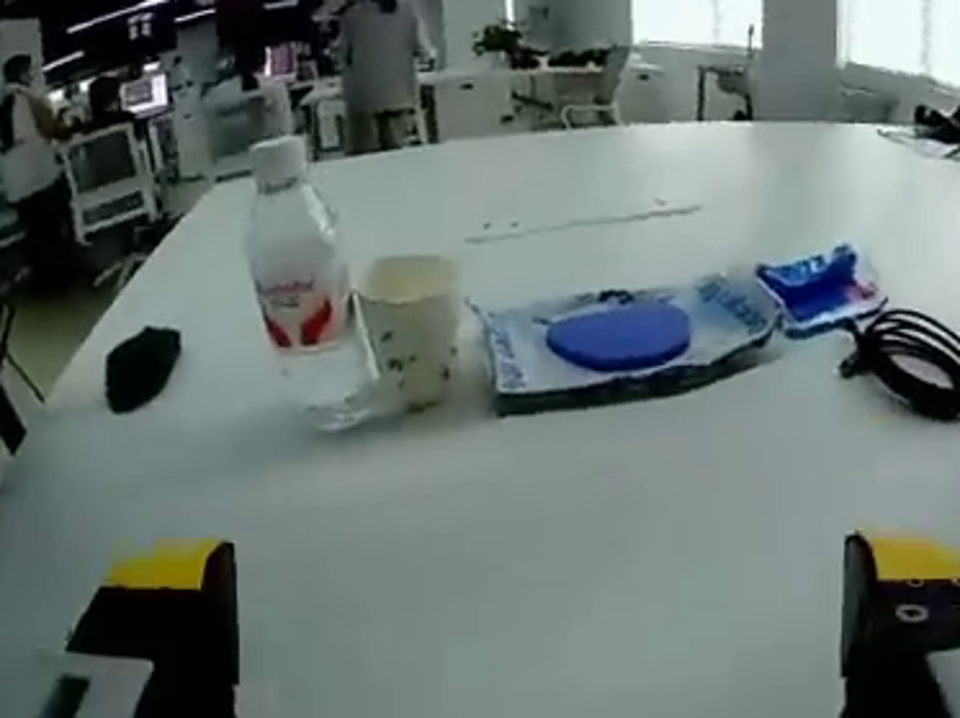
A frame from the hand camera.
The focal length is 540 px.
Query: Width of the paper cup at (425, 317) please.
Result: 5.1 centimetres
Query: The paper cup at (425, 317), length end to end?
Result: 9.8 centimetres
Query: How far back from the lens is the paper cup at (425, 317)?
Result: 30.7 centimetres
